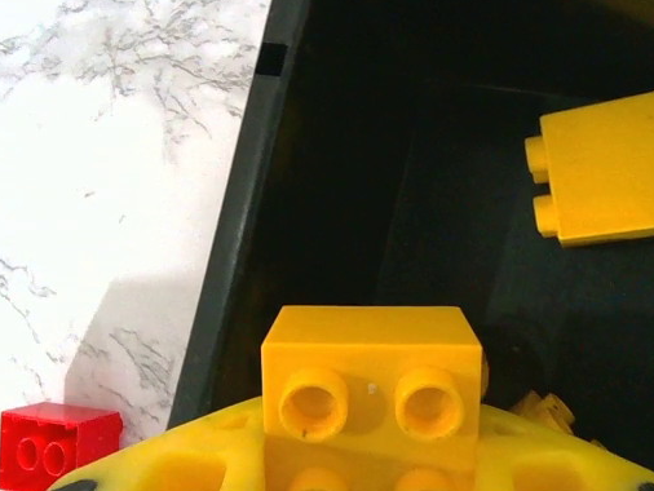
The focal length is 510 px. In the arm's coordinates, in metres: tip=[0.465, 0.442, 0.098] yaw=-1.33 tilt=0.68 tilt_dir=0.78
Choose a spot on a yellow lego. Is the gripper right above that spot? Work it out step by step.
Yellow lego: pixel (370, 399)
Where the gripper would land: (370, 430)
Error right in the image: about 0.008 m
Error up in the image: about 0.009 m
Image right, in the arm's axes = (cos(yaw), sin(yaw)) = (cos(-1.33), sin(-1.33)) = (0.238, -0.971)
Image up, in the arm's axes = (-sin(yaw), cos(yaw)) = (0.971, 0.238)
Move = error right * image right + error up * image up = 0.008 * (0.238, -0.971) + 0.009 * (0.971, 0.238) = (0.011, -0.006) m
Goal = tip + move = (0.465, 0.442) + (0.011, -0.006) = (0.476, 0.436) m
Length of the move = sqrt(0.011^2 + (-0.006)^2) = 0.013 m
Lined up (within 0.02 m)? 0.013 < 0.02, so yes
